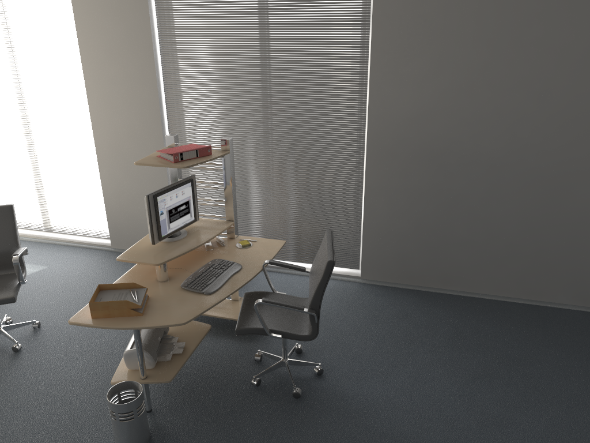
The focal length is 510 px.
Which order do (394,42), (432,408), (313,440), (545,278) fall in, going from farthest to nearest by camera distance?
(545,278)
(394,42)
(432,408)
(313,440)

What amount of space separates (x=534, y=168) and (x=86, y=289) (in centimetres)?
419

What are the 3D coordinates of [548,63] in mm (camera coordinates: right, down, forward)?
(1928, -1197, 3881)

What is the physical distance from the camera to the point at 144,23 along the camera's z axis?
4630 mm

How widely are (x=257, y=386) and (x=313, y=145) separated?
7.21ft

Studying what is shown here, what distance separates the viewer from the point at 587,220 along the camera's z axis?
166 inches

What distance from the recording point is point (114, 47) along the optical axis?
4.80 metres

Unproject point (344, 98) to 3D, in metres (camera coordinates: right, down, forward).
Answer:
(0.44, -1.07, 4.47)

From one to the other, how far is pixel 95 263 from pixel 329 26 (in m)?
3.38

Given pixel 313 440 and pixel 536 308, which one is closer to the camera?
pixel 313 440

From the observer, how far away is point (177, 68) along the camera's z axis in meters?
4.79

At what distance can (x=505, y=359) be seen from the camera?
3.89 meters

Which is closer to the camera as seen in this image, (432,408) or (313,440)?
(313,440)

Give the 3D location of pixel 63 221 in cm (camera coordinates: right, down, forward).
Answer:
(-266, 0, 587)

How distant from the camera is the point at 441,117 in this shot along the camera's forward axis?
13.9ft

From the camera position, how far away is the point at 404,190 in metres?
4.56

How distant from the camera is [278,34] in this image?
4412 mm

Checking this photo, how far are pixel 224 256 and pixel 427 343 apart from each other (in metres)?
1.76

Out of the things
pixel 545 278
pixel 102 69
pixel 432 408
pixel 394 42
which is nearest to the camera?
pixel 432 408

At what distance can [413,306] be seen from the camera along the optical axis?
4.59 metres

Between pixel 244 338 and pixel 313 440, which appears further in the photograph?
pixel 244 338

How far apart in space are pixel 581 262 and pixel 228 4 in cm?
376

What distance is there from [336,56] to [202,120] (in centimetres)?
143
